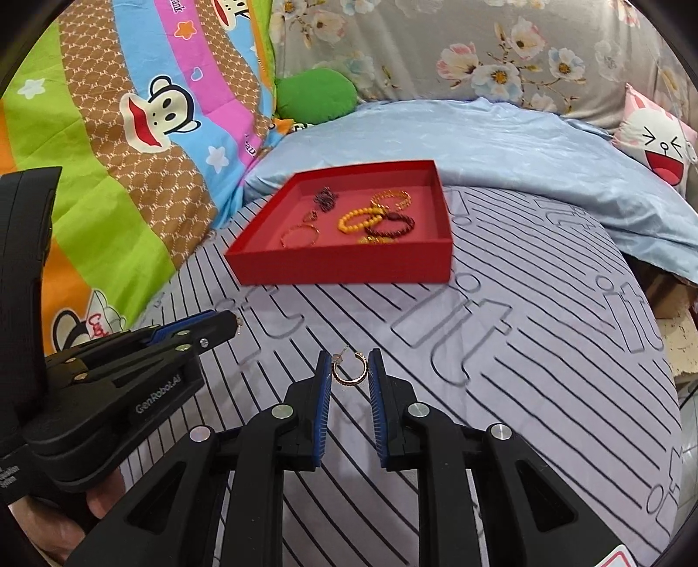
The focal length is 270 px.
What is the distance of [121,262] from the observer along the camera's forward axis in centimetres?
31.3

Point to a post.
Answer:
(337, 358)

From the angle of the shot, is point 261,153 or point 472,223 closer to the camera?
point 472,223

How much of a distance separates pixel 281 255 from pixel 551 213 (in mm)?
378

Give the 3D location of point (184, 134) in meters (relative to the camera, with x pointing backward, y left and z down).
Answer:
(-0.396, 0.332, -0.320)

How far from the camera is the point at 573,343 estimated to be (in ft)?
0.56

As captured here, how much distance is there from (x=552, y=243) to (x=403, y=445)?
32.4 cm

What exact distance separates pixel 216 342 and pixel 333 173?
37.0 cm

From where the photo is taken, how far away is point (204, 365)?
0.23 metres

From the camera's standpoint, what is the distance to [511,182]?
357 mm

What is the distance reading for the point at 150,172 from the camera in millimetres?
337

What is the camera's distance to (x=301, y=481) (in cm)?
15.0

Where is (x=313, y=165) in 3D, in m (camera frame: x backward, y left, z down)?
(-0.480, 0.071, -0.248)

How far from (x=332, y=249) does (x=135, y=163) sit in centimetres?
41.1

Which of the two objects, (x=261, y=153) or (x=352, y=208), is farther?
(x=261, y=153)

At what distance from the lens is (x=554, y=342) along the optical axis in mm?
178

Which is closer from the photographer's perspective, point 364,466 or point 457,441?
point 457,441

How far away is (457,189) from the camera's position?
385 mm
